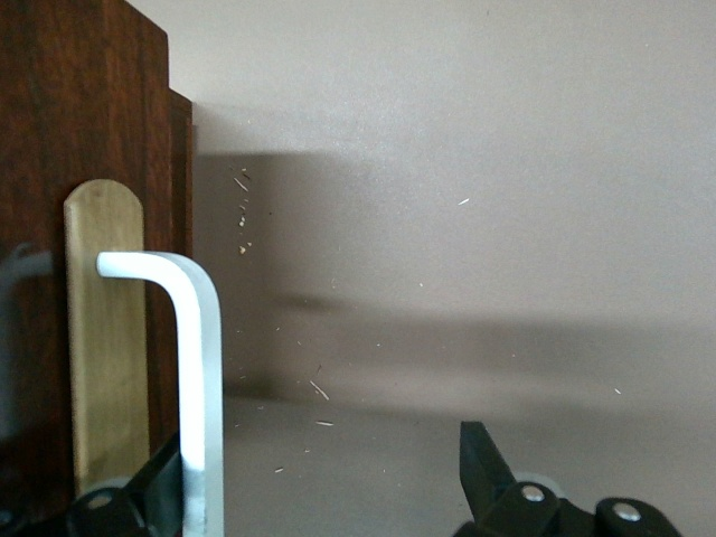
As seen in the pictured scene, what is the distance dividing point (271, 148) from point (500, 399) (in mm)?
209

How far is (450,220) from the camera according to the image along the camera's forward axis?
25.6 cm

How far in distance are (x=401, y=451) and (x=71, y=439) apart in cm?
19.5

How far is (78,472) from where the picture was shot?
129mm

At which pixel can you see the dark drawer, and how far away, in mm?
(36, 145), 119 mm

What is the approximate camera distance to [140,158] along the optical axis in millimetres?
154

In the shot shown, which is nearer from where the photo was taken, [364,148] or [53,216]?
[53,216]

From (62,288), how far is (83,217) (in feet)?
0.071

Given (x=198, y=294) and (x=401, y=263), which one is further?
(x=401, y=263)

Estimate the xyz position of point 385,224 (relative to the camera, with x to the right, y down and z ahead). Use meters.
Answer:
(0.014, -0.030, 0.263)

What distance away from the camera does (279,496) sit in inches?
11.51

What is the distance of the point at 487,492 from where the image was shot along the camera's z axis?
0.382 feet

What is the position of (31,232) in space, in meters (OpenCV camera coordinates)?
(-0.091, -0.011, 0.118)

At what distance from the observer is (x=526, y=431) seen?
10.29 inches

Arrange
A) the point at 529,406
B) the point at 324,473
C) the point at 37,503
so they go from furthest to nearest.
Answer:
the point at 324,473
the point at 529,406
the point at 37,503

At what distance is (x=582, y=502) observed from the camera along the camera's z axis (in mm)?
260

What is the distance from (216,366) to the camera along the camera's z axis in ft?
0.419

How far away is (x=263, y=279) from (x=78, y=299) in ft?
0.502
